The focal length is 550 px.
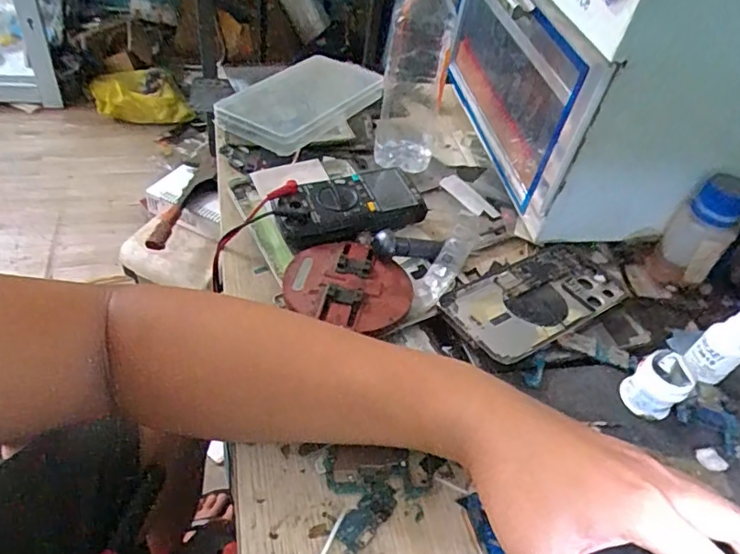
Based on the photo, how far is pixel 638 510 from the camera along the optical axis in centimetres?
27.2

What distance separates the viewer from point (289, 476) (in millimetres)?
342

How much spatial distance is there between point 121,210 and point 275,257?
124.3cm

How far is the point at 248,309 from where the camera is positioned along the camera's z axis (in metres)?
0.35

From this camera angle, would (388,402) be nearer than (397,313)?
Yes

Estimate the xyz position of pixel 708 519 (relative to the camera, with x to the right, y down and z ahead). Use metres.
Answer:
(0.179, 0.128, 0.291)

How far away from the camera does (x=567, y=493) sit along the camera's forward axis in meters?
0.28

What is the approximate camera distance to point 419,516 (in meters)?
0.34

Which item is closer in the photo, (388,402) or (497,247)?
(388,402)

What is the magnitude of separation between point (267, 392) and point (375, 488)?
3.66 inches

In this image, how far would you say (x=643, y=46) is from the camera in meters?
0.37

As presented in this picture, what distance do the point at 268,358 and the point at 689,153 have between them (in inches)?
14.67

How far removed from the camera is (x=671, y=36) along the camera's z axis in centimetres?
36.7

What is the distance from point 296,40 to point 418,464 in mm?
2105

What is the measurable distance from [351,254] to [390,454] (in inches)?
6.20

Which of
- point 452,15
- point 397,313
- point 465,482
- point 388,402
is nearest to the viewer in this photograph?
point 388,402

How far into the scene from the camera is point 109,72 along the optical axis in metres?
1.78

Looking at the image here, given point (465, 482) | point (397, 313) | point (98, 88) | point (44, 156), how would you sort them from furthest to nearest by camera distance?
point (98, 88) > point (44, 156) > point (397, 313) > point (465, 482)

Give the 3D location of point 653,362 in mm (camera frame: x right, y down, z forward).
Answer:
(191, 58, 372)

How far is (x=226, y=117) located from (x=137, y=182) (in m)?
1.13

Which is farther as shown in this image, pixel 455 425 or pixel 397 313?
pixel 397 313

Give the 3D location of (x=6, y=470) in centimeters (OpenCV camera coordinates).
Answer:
(-32.4, 17.4, 49.3)

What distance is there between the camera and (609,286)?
0.46 m
